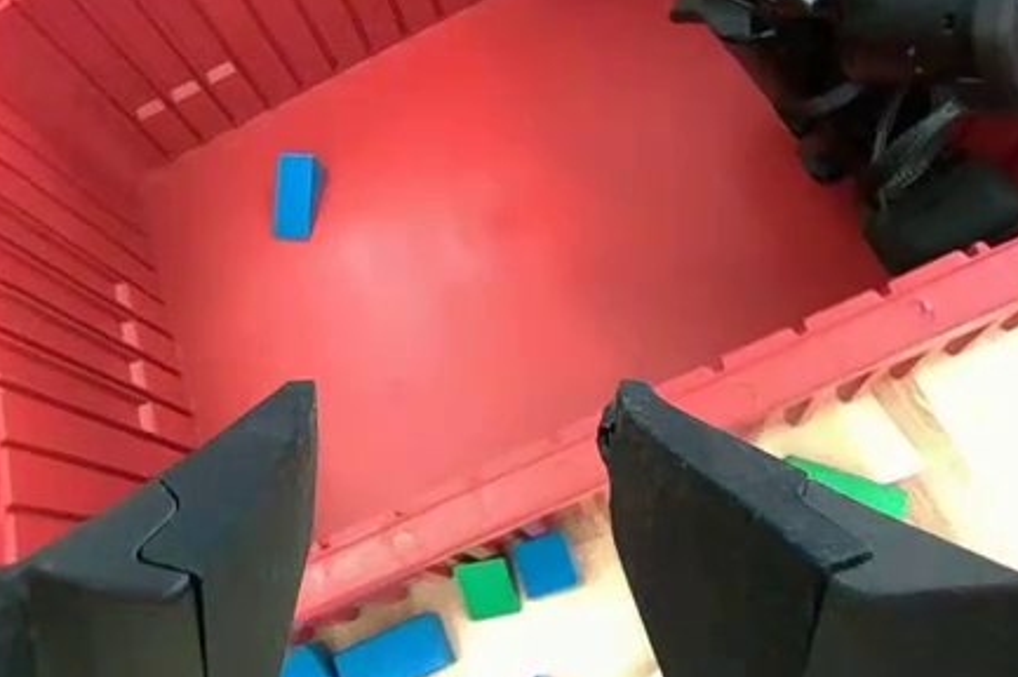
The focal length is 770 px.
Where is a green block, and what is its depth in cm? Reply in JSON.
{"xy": [483, 577], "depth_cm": 43.7}
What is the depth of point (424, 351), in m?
0.521
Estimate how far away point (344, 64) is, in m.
0.631
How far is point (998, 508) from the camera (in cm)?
40.1
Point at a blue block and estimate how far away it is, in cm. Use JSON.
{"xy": [544, 553], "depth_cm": 43.2}
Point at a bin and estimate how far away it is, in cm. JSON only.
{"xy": [398, 19], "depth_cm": 61.0}
